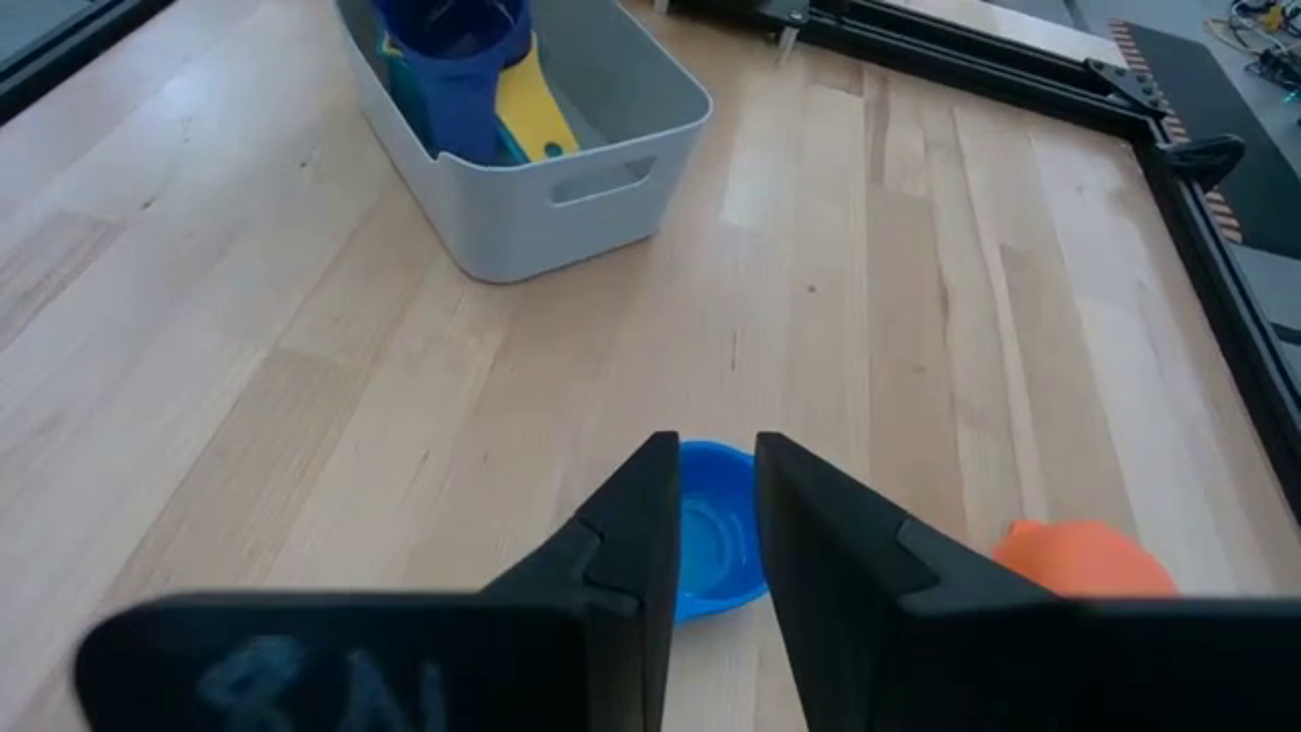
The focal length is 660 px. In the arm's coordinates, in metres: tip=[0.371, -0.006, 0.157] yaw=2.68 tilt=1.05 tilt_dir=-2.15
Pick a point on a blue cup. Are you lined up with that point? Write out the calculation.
Blue cup: at (702, 533)
Spot straight below the gripper: (581, 702)
Error right in the picture ≈ 0.044 m
Error up in the picture ≈ 0.061 m
Picture right, in the arm's axes = (cos(yaw), sin(yaw)) = (cos(2.68), sin(2.68)) = (-0.895, 0.445)
Picture up, in the arm's axes = (-sin(yaw), cos(yaw)) = (-0.445, -0.895)
Move = error right × picture right + error up × picture up = 0.044 × (-0.895, 0.445) + 0.061 × (-0.445, -0.895) = (-0.067, -0.035) m
Goal = tip + move = (0.371, -0.006) + (-0.067, -0.035) = (0.304, -0.041) m
Distance to move = √((-0.067)² + (-0.035)²) = 0.076 m
Lined up (within 0.02 m)? 0.076 ≥ 0.02, so no
